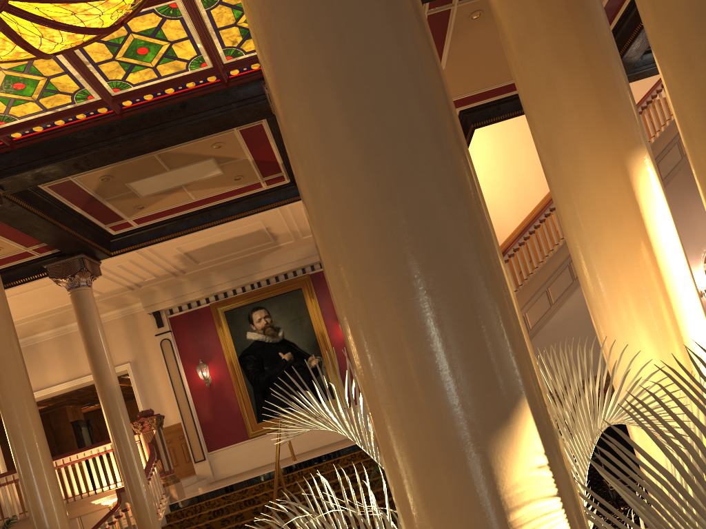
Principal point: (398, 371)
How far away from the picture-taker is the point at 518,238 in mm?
11422

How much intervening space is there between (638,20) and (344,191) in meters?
9.04

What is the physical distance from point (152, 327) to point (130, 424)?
5.68 m

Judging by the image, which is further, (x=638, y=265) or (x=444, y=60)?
(x=444, y=60)

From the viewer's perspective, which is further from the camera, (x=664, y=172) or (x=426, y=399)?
(x=664, y=172)

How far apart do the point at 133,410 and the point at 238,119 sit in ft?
49.7

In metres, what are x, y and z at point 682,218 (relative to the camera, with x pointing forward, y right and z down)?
(15.52, 7.27, -3.97)

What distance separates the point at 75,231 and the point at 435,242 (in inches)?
377

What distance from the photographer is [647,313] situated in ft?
6.31

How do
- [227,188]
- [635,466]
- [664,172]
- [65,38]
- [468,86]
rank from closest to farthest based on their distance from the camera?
1. [635,466]
2. [65,38]
3. [468,86]
4. [227,188]
5. [664,172]

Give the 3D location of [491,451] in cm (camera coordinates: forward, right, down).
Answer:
(103, 16, 14)

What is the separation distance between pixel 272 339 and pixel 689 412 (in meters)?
14.0

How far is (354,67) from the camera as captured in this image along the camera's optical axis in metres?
1.06

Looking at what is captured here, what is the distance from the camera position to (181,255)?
12521 millimetres

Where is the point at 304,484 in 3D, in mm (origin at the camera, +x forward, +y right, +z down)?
(10218, -1606, 1934)

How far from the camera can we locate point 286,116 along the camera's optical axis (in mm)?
1151

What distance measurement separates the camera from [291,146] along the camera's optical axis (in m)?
1.17

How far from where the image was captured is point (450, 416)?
1038 millimetres

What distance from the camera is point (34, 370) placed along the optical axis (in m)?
14.7

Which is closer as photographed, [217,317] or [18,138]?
[18,138]

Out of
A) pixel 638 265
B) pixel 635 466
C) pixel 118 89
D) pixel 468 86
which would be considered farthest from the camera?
pixel 468 86

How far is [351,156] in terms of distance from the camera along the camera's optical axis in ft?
3.50

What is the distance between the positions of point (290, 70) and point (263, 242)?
12.8 meters
